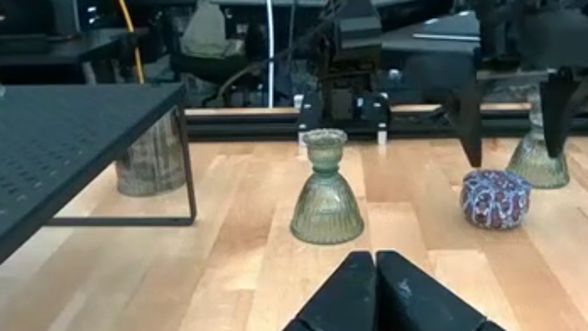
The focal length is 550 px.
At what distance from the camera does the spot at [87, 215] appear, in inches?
approx. 22.3 in
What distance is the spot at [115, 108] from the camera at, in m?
approx. 0.423 m
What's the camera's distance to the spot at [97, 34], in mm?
approx. 1817 mm
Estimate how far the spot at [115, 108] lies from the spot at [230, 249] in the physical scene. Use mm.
approx. 160 mm
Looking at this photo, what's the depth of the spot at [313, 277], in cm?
approx. 44.4 cm
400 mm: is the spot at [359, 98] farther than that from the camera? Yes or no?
yes
